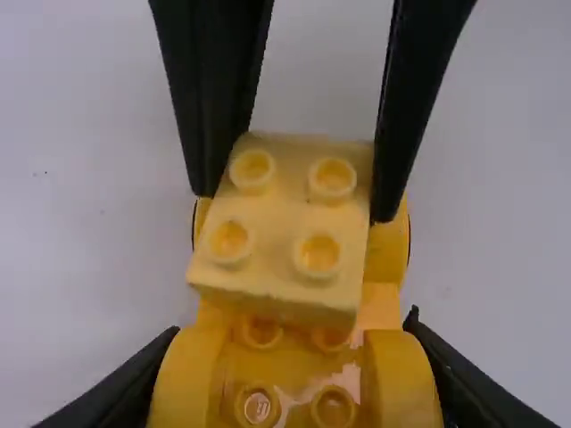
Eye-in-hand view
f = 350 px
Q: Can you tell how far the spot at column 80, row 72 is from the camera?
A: Depth: 6.7 inches.
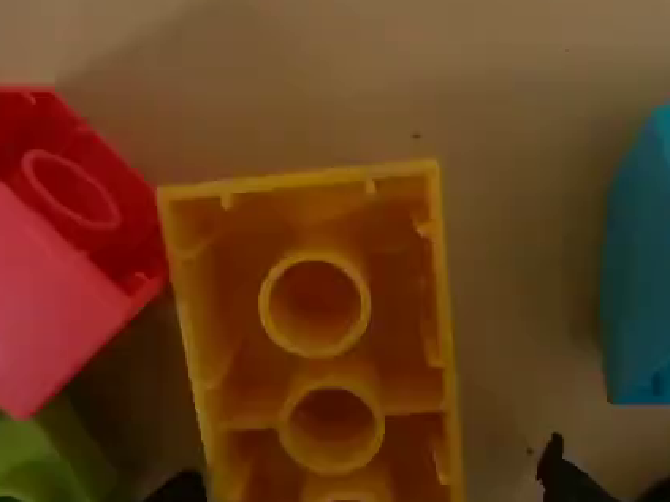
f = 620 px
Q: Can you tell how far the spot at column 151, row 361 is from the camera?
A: Depth: 4.0 inches.
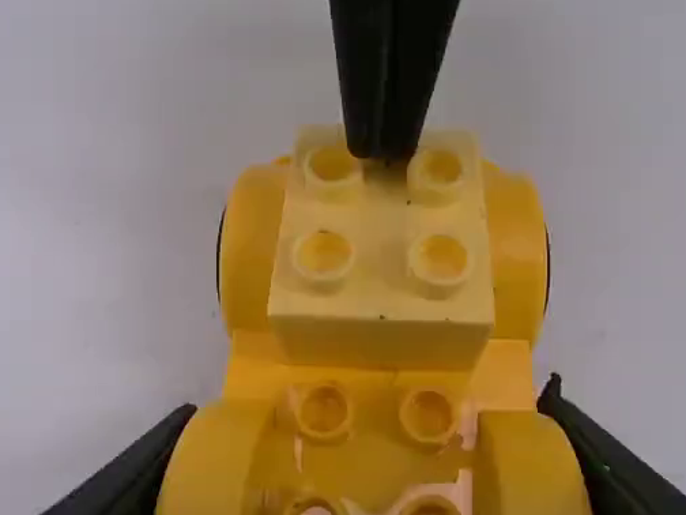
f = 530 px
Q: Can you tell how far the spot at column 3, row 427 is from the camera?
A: Depth: 4.2 inches.
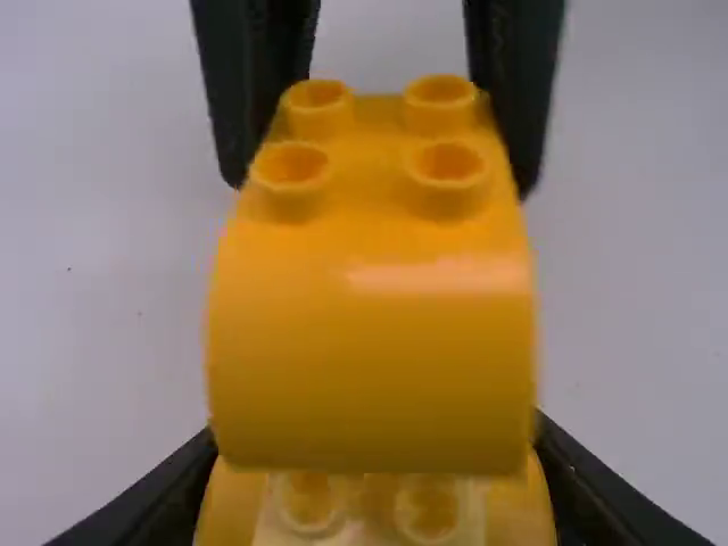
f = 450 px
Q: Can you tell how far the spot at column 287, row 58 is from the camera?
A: Depth: 2.9 inches.
